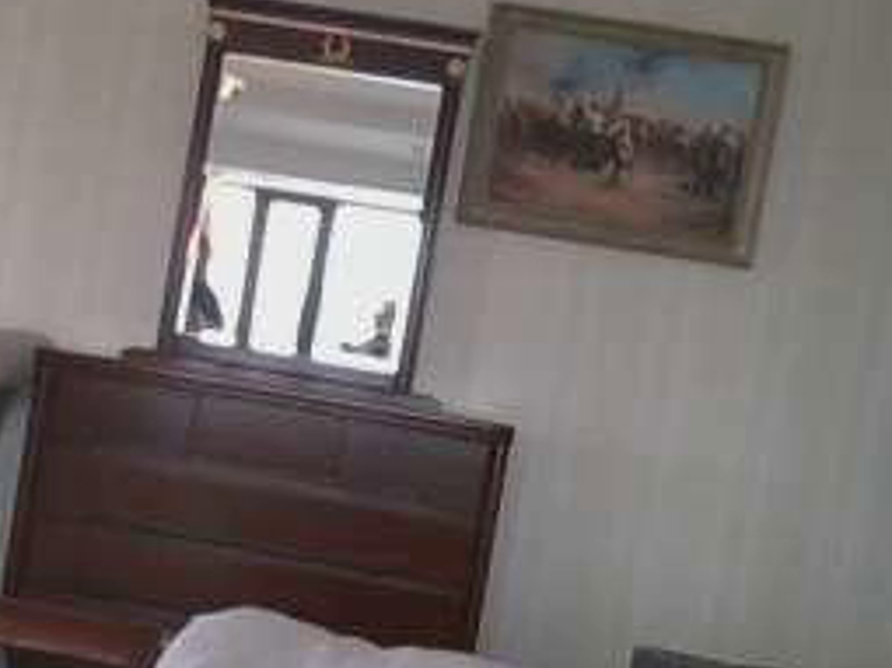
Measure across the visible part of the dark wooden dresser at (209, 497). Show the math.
Physical size ≈ 111.7 cm
Opposite edges: (25, 467), (491, 545)
Size in pixels = sqrt((491 - 25)^2 + (545 - 467)^2) = 472 px
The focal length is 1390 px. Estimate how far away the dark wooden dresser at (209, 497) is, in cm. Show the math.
Distance from the camera = focal length * physical size / size in pixels = 1390 * 111.7 / 472 = 328.9 cm
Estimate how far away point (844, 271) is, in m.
3.629
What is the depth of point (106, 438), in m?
3.283
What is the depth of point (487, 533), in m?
3.244
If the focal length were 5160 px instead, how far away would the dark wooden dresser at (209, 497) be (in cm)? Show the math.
Distance from the camera = focal length * physical size / size in pixels = 5160 * 111.7 / 472 = 1221.1 cm
